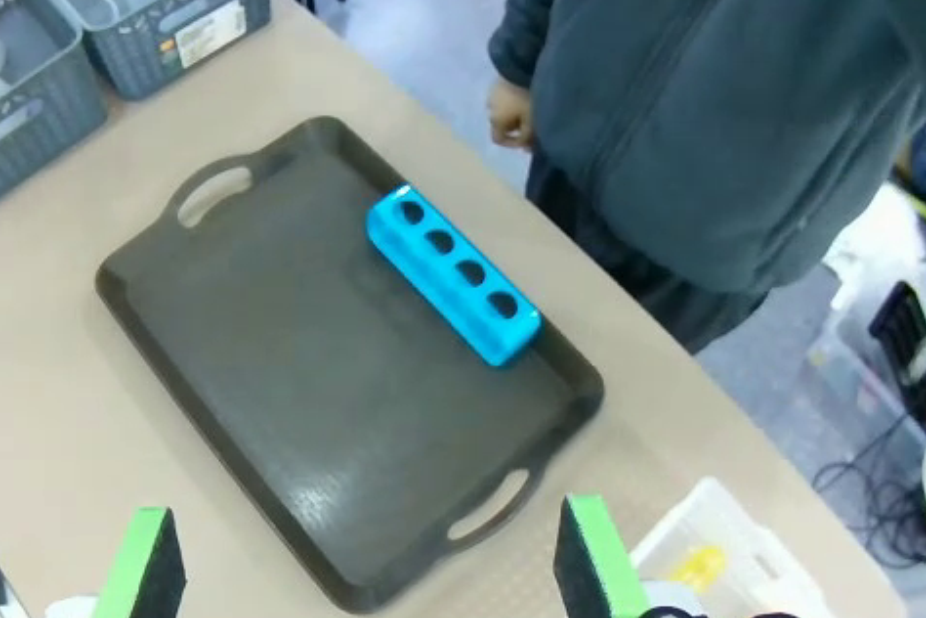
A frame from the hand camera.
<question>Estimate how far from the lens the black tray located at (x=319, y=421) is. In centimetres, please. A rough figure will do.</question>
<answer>59</answer>
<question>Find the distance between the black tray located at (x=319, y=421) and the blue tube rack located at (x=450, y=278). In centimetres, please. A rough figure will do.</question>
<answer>16</answer>
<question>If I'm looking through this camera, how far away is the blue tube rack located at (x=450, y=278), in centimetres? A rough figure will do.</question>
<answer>58</answer>
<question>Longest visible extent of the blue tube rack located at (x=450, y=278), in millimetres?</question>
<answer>174</answer>
